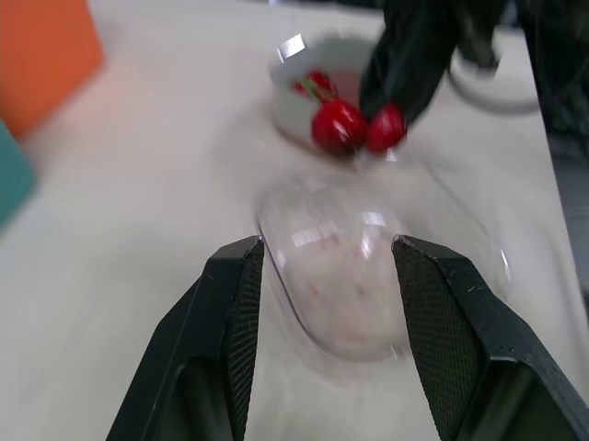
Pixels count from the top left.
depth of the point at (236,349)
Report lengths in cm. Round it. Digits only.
6
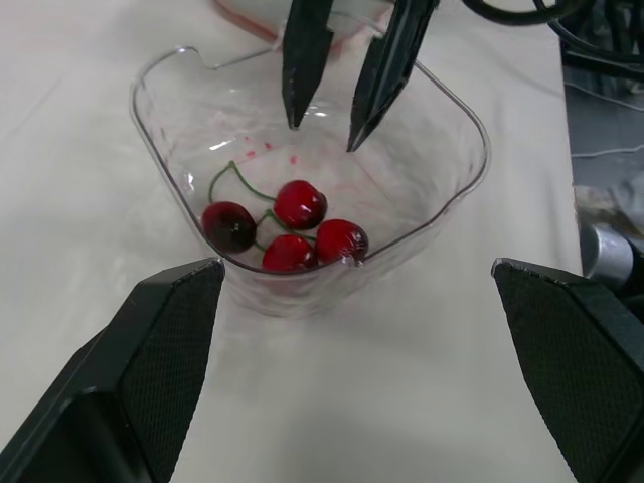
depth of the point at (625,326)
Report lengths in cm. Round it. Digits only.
6
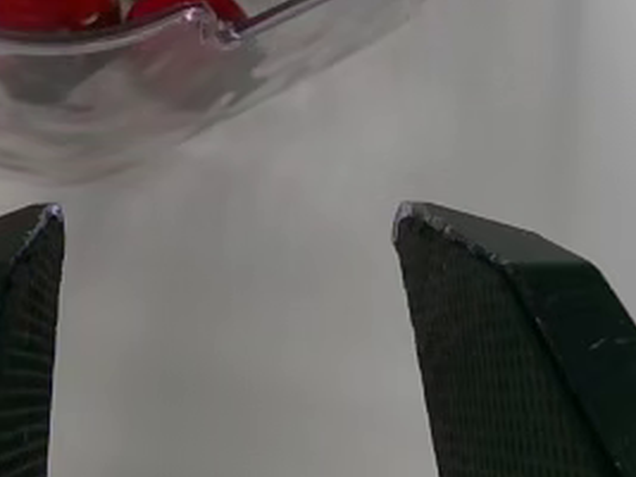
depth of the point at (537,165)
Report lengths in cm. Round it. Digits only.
24
